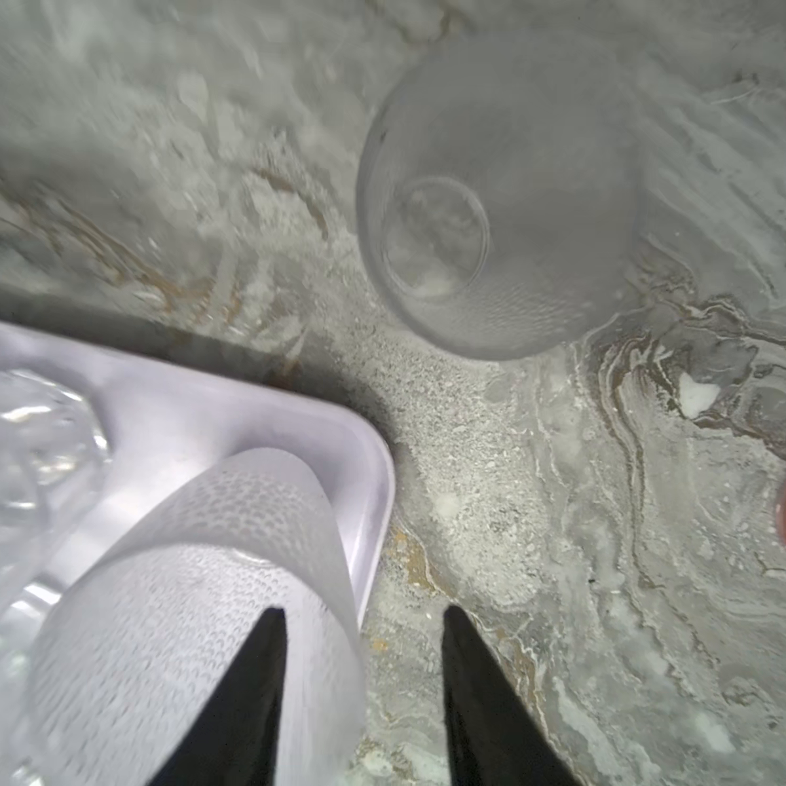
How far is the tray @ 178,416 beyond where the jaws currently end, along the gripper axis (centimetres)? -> approx. 9.8cm
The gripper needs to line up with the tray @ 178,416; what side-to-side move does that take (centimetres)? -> 8.1cm to the left
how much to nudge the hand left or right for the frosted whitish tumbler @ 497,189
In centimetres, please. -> 5.4cm to the right
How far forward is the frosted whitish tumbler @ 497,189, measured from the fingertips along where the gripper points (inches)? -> approx. 5.5in
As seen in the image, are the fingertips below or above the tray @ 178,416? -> below
